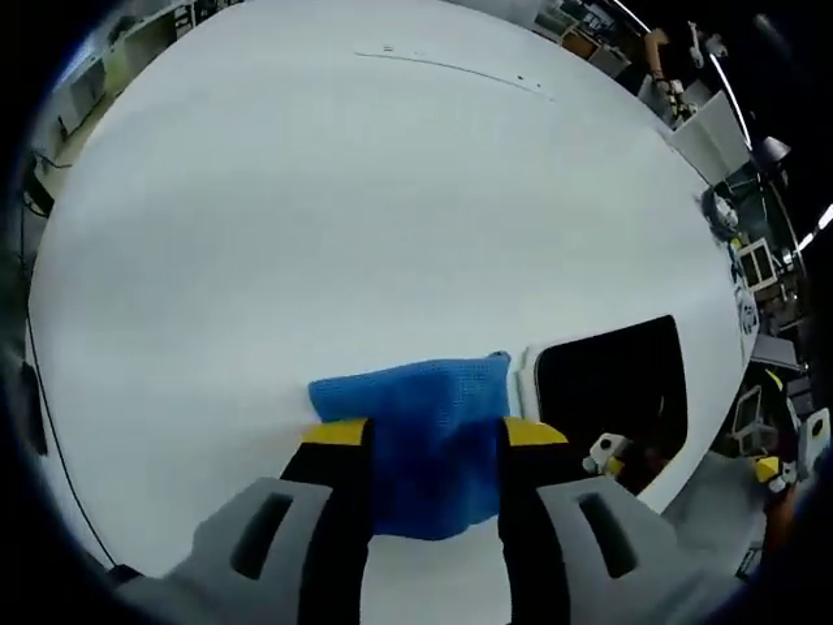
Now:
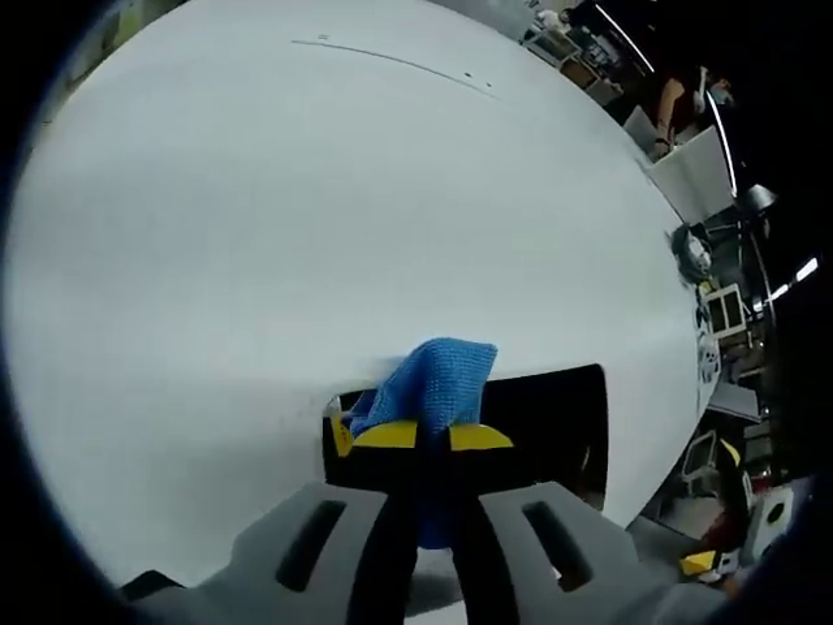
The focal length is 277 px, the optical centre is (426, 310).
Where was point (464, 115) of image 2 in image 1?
[534, 120]
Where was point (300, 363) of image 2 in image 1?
[504, 337]
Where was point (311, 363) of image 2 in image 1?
[512, 336]
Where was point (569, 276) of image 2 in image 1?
[638, 250]
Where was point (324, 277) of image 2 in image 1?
[503, 269]
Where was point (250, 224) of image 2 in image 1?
[429, 229]
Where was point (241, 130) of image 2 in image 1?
[370, 143]
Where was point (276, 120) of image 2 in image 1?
[399, 133]
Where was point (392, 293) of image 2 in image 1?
[547, 276]
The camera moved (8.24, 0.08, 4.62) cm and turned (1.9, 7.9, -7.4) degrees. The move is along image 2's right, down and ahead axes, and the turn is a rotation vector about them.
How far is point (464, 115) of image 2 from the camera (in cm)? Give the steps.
Same point in image 1: (534, 120)
Lens distortion: too large to triangulate
Depth ≈ 23.7 cm
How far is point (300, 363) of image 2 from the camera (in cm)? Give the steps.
Same point in image 1: (504, 337)
Lens distortion: too large to triangulate
Depth ≈ 12.0 cm
